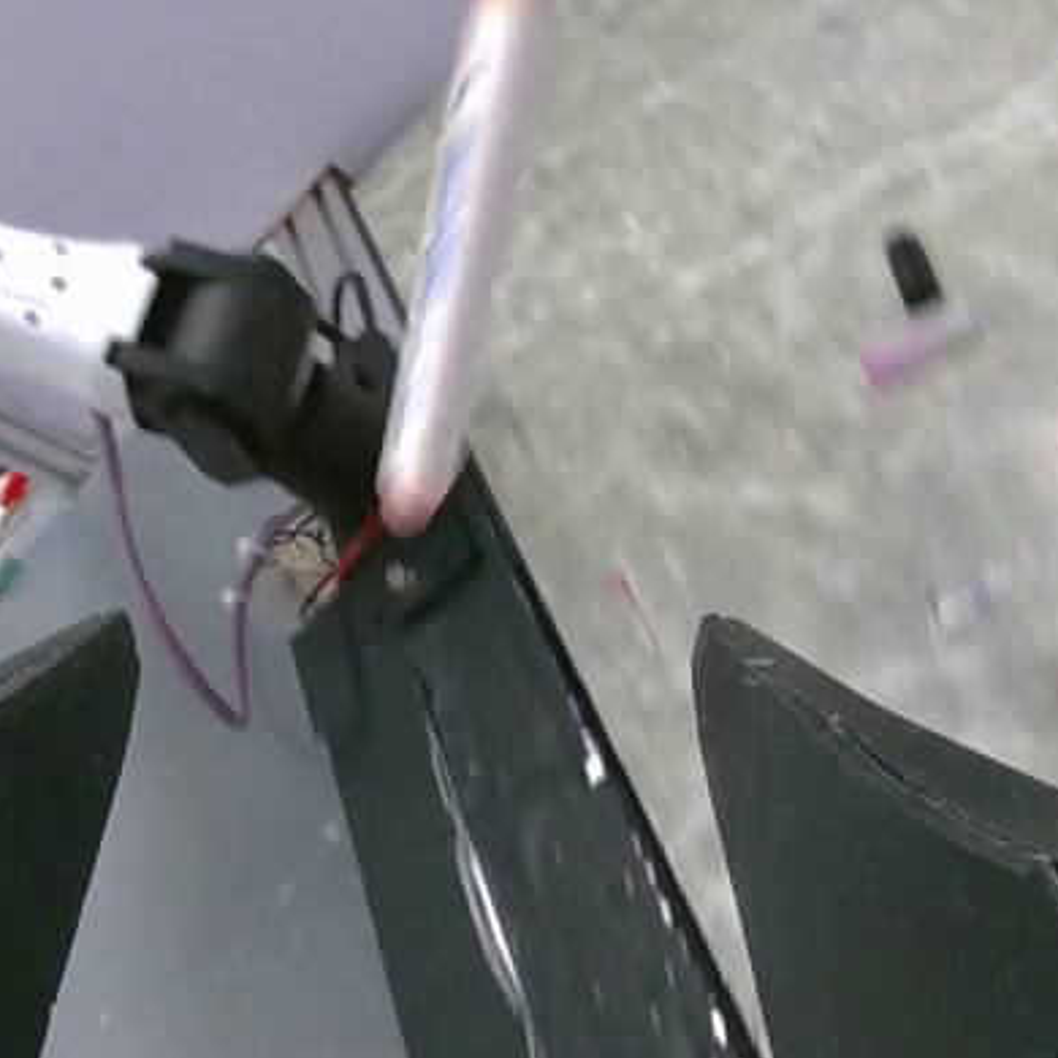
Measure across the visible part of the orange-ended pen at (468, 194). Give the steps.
True size ≈ 1.2 cm
Edges: (434, 187), (511, 204)
Apparent size = √((511 − 434)² + (204 − 187)²) = 79 px
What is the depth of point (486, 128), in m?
0.15
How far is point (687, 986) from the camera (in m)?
0.33
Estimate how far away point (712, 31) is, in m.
0.52
